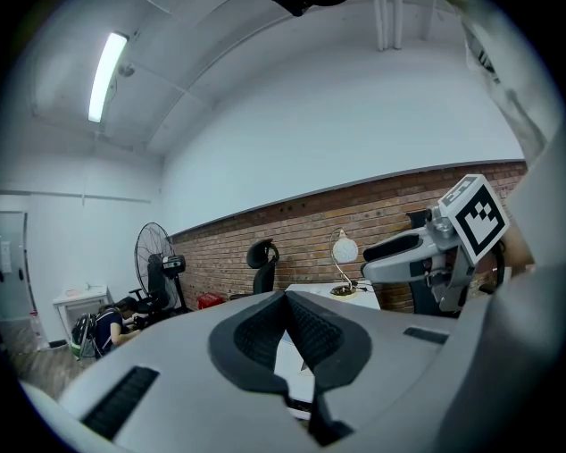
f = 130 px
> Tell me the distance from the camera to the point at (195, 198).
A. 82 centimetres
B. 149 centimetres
B
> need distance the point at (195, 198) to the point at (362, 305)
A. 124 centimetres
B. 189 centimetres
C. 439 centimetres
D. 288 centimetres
B
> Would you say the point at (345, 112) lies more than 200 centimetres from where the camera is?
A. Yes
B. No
B
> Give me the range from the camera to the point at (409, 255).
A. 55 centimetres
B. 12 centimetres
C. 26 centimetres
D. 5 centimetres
B
